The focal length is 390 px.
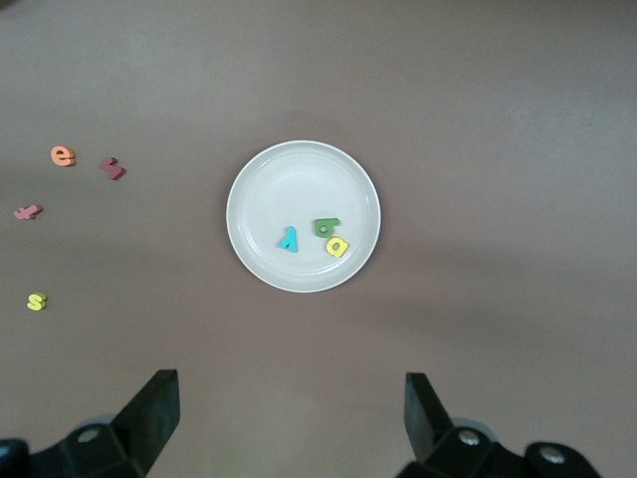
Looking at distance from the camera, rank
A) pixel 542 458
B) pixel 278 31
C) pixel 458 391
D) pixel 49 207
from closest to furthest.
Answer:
pixel 542 458, pixel 278 31, pixel 49 207, pixel 458 391

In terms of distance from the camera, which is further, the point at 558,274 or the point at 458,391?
the point at 458,391

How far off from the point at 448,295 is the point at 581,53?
13.58 inches

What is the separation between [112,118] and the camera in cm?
49.8

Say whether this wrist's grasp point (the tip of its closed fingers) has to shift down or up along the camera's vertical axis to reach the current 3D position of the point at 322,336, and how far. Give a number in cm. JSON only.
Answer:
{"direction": "down", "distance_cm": 8.0}

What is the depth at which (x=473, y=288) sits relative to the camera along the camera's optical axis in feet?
1.767

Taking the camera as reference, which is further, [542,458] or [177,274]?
[177,274]

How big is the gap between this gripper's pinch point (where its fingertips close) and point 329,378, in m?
0.441

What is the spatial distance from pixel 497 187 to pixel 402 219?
0.428ft

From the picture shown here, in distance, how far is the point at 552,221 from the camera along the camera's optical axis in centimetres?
51.5

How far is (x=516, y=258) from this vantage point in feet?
1.730

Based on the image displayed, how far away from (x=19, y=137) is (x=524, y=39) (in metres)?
0.658

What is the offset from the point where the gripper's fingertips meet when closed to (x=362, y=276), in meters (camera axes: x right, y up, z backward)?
(0.069, 0.010, -0.375)

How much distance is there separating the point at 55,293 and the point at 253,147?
1.196ft

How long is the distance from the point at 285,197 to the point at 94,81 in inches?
11.21

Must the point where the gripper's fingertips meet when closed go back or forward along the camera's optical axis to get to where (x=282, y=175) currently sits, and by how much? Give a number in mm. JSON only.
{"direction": "forward", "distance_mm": 340}

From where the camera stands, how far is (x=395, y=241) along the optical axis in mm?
526

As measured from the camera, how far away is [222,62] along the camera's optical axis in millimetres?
479

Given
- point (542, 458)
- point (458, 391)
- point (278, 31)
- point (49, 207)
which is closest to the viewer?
point (542, 458)

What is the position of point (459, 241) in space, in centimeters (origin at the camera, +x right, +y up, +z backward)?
(18.8, -0.1, -52.4)

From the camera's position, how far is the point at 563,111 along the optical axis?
48.3 centimetres

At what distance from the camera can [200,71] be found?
0.482 m

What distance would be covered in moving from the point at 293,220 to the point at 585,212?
1.286 ft

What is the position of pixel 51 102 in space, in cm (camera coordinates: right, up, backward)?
(-35.0, 18.0, -49.5)

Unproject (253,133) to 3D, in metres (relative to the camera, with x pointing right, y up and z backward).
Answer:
(-0.088, 0.138, -0.498)

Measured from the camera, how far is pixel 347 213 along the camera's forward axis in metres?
0.513

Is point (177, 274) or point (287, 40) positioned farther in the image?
point (177, 274)
